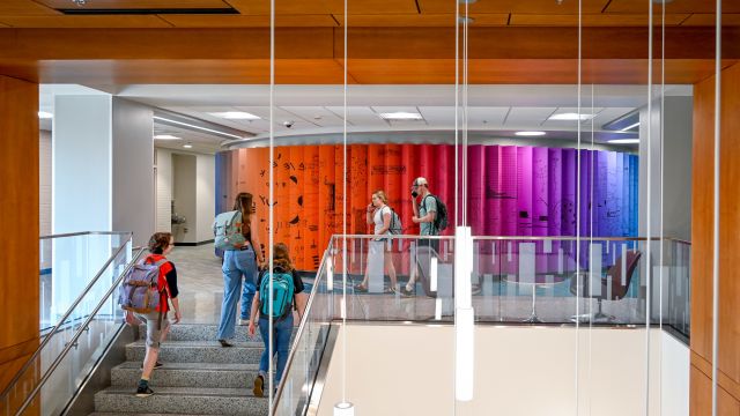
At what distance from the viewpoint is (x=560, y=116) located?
1062 centimetres

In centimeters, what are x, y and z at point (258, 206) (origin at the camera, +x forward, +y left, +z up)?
(1326, 229, 4)

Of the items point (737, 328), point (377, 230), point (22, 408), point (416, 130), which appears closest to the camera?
point (737, 328)

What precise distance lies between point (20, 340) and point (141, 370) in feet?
5.45

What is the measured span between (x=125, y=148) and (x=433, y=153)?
19.2 feet

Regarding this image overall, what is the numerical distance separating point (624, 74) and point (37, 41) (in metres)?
4.52

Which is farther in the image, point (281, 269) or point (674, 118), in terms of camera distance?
point (674, 118)

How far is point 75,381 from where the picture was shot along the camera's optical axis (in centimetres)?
675

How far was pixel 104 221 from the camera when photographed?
8.05 meters

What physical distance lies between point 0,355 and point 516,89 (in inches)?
236

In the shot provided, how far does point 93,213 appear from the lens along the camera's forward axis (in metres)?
8.05

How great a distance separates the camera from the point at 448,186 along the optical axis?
12.2 meters

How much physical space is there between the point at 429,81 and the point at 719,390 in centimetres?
350

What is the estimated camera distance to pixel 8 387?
5.62 m

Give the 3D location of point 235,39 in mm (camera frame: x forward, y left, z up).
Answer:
(4754, 992, 1239)

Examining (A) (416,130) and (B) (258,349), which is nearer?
(B) (258,349)

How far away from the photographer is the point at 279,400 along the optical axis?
4.54m

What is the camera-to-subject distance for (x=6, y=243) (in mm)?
5547

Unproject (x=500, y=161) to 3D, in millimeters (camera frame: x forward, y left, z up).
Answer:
(12203, -2460, 886)

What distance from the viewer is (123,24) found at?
4.65 meters

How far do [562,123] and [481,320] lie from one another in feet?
16.9

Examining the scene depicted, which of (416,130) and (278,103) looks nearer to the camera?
(278,103)

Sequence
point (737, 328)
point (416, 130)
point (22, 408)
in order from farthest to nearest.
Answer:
point (416, 130) → point (22, 408) → point (737, 328)
